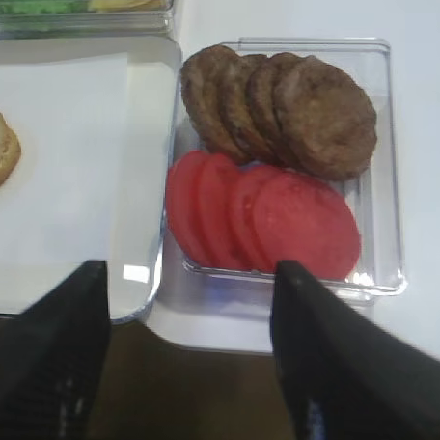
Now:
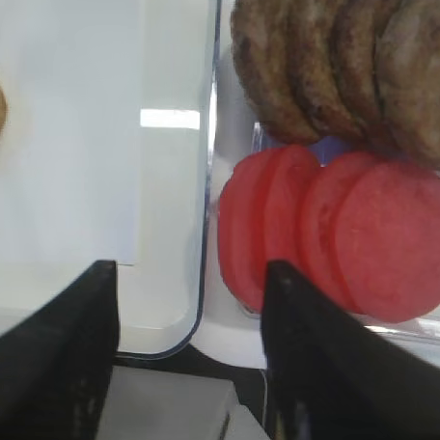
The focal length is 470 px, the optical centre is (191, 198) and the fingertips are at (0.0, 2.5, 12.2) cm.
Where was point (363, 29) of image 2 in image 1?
[265, 81]
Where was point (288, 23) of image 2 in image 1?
[218, 79]
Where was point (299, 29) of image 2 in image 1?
[224, 80]
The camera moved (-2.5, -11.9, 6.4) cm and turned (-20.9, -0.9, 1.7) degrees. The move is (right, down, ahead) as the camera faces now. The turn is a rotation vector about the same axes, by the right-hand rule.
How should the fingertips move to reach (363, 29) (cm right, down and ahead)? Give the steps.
Match in image 1: (265, 81)
Lens distortion: small
With the camera's turn undone = (265, 81) rotated by (20.9, 0.9, -1.7) degrees = (280, -133)
Disparity in y = -133 - 29 = -162 px
Pixels from centre = -133 - 198 = -331 px
Depth = (focal length · move down - pixels from centre · move ahead) / disparity = (470 · (-11.9) - (-331) · 6.4) / (-162) = (-5593 - (-2118.4)) / (-162) = -3474.6 / (-162) = 21.4 cm
Right of the camera ≈ 7.7 cm
Down from the camera ≈ -7.6 cm
From the fingertips = (right, down, depth) - fingertips = (7.7, -7.6, 21.4) - (0.0, 2.5, 12.2) = (7.7, -10.1, 9.2) cm
If I closed now, would that point be between the fingertips? no
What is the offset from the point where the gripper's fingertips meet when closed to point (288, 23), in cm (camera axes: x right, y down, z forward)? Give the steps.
Match in image 1: (218, 79)
Lens distortion: small
With the camera's turn undone = (218, 79) rotated by (20.9, 0.9, -1.7) degrees = (224, -134)
Disparity in y = -134 - 23 = -157 px
Pixels from centre = -134 - 198 = -332 px
Depth = (focal length · move down - pixels from centre · move ahead) / disparity = (470 · (-11.9) - (-332) · 6.4) / (-157) = (-5593 - (-2124.8)) / (-157) = -3468.2 / (-157) = 22.1 cm
Right of the camera = (x - centre x) · depth / focal length = (288 - 191) · 22.1 / 470 = 4.6 cm
Down from the camera = (y - centre y) · depth / focal length = (23 - 198) · 22.1 / 470 = -8.2 cm
From the fingertips = (right, down, depth) - fingertips = (4.6, -8.2, 22.1) - (0.0, 2.5, 12.2) = (4.6, -10.7, 9.9) cm
If I closed now, would that point be between the fingertips? no
